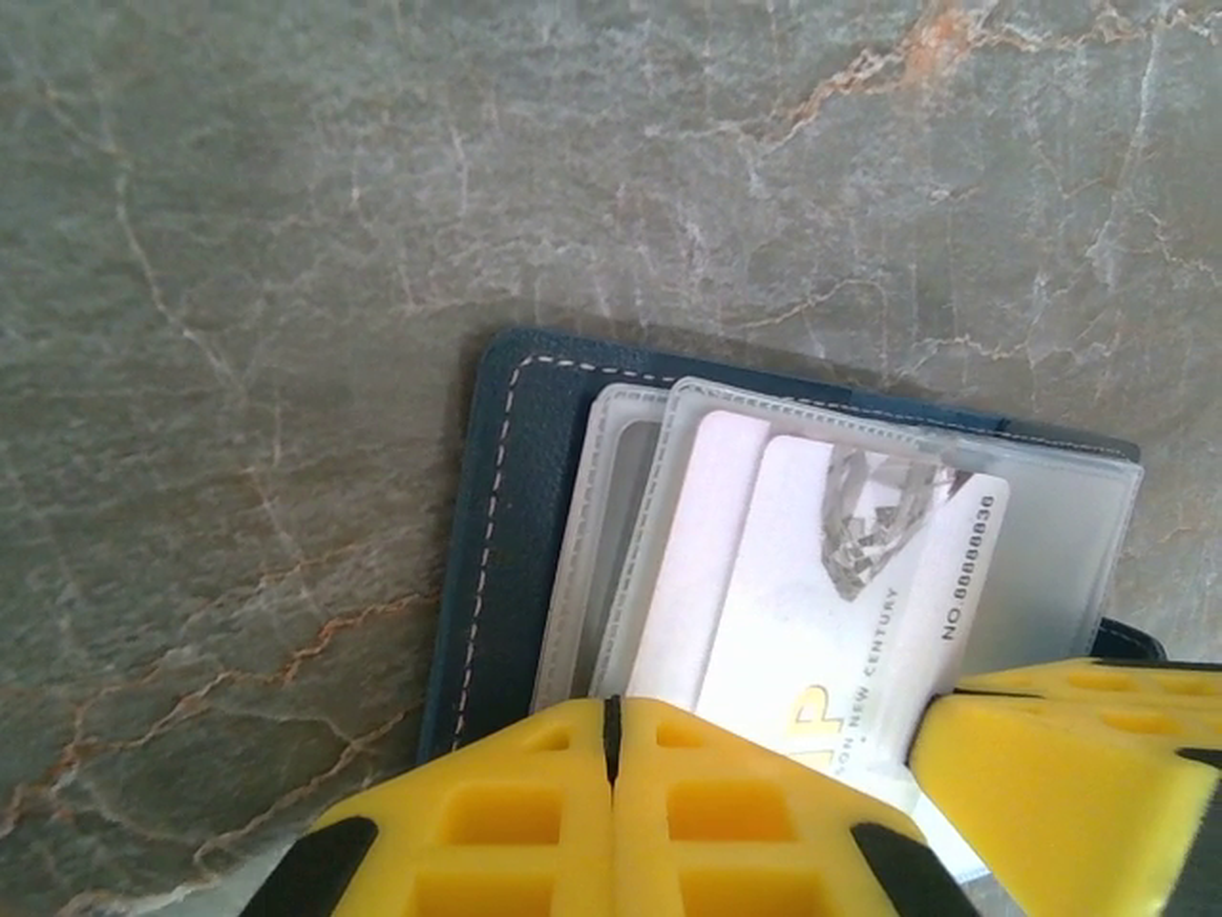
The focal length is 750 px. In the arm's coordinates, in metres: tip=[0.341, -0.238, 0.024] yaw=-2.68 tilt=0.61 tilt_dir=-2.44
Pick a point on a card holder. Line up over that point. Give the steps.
Card holder: pixel (541, 381)
Where the gripper would land: (563, 692)
Error right in the image ≈ -0.002 m
Error up in the image ≈ 0.045 m
Image right, in the arm's axes = (cos(yaw), sin(yaw)) = (cos(-2.68), sin(-2.68)) = (-0.895, -0.445)
Image up, in the arm's axes = (-sin(yaw), cos(yaw)) = (0.445, -0.895)
Move = error right * image right + error up * image up = -0.002 * (-0.895, -0.445) + 0.045 * (0.445, -0.895) = (0.022, -0.039) m
New position = tip + move = (0.341, -0.238) + (0.022, -0.039) = (0.363, -0.277) m
Length of the move = sqrt(0.022^2 + (-0.039)^2) = 0.045 m
Lined up before the move (within 0.02 m)? 0.045 >= 0.02, so no
